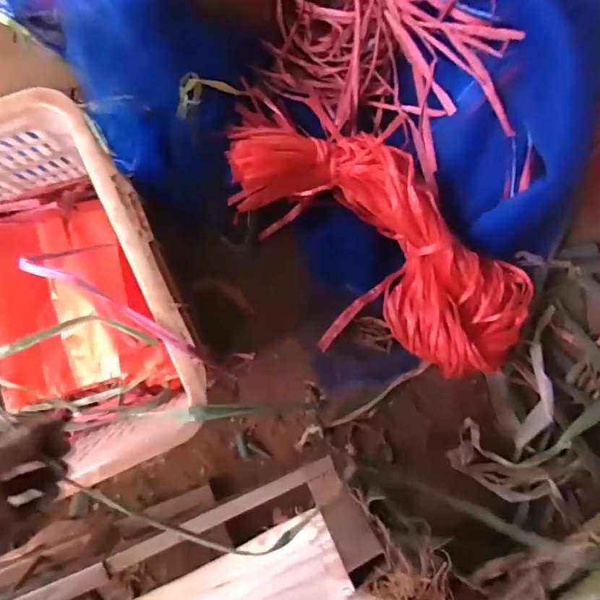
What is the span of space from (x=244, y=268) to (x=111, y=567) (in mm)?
432

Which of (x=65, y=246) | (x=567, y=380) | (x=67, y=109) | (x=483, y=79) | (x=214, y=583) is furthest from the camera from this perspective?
(x=567, y=380)

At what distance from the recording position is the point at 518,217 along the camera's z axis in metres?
0.720

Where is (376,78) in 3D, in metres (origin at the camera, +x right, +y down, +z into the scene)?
(0.122, -0.354, 0.709)

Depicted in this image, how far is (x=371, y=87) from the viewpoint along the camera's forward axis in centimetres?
71.8

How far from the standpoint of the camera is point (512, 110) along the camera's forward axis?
645 mm

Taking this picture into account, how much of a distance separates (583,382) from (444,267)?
14.12 inches

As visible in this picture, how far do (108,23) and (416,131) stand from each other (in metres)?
0.441

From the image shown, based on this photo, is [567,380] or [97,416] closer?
[97,416]

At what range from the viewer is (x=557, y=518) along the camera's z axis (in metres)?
0.763

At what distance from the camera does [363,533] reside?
433mm

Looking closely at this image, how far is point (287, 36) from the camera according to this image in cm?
70.1

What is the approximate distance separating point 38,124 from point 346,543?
50.5 cm

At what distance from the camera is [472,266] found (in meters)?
0.707

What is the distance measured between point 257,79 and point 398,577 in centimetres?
69.2

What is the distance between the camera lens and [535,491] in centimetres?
75.3

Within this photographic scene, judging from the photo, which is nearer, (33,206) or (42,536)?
(33,206)

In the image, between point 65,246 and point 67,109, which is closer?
point 67,109

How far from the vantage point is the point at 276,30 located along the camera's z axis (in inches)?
27.73

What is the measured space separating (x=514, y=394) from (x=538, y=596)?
327 millimetres

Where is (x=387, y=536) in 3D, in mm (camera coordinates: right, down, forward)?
(84, 227, 426)

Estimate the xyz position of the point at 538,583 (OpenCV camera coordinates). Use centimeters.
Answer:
(39.3, 46.8, 73.2)

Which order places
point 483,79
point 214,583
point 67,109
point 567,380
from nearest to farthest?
point 67,109 < point 214,583 < point 483,79 < point 567,380
